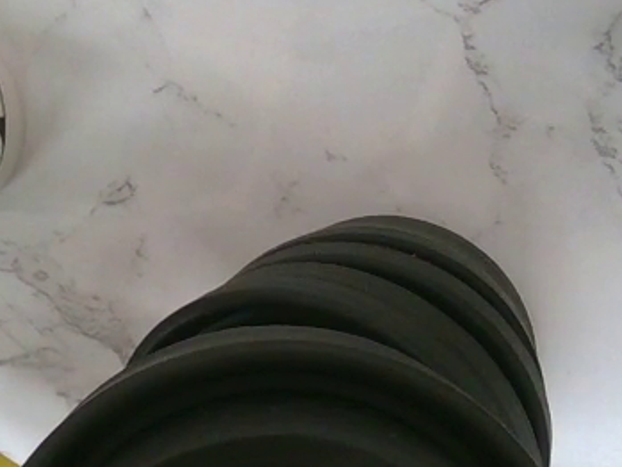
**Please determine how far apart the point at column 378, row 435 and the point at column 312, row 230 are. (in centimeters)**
13.8 cm

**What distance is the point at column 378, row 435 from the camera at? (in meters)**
0.082 m

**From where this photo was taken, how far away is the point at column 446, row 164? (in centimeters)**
20.6 cm

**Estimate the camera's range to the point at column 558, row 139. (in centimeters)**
19.7 cm

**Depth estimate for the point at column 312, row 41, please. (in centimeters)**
21.2 cm

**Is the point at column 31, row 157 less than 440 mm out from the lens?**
yes

